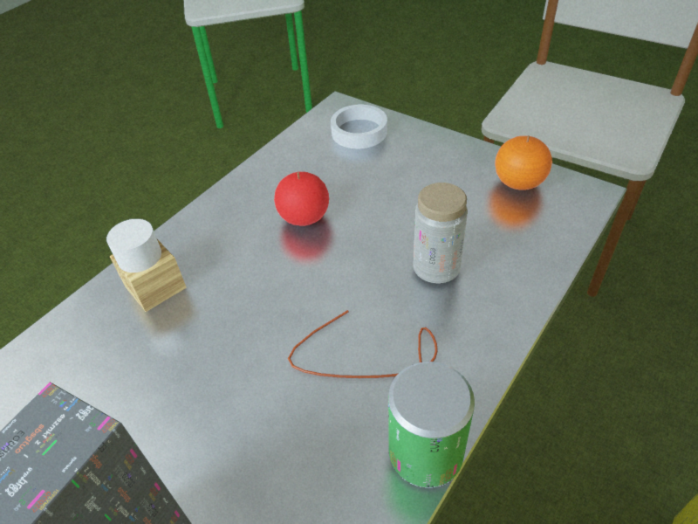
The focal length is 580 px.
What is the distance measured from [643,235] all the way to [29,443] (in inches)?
75.09

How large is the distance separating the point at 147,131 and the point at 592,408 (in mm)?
1979

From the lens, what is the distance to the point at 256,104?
2.54 metres

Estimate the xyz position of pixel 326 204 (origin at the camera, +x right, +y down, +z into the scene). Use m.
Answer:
(-0.030, -0.078, 0.793)

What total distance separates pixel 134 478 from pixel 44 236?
187.0 cm

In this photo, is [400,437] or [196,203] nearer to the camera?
[400,437]

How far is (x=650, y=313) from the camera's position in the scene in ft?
5.45

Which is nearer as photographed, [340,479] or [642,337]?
[340,479]

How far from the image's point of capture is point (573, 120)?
153.5 centimetres

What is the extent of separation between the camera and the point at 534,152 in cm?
79.4

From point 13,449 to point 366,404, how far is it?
346 mm

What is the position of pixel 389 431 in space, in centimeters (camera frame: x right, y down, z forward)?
(3.7, 15.6, 53.5)

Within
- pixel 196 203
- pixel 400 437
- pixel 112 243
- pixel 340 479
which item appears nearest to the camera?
pixel 400 437

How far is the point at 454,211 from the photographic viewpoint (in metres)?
0.64

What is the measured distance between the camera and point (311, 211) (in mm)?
776

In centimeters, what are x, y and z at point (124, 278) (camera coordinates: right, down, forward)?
(-27.6, 2.0, 71.3)

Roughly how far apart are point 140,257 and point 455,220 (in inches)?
14.39

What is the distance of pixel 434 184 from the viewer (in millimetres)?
676

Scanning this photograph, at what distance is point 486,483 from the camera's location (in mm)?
1352

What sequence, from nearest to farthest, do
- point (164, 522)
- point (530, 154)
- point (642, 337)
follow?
1. point (164, 522)
2. point (530, 154)
3. point (642, 337)

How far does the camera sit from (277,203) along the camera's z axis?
2.581ft

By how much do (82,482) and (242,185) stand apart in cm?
58.7

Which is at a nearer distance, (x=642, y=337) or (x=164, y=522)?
(x=164, y=522)
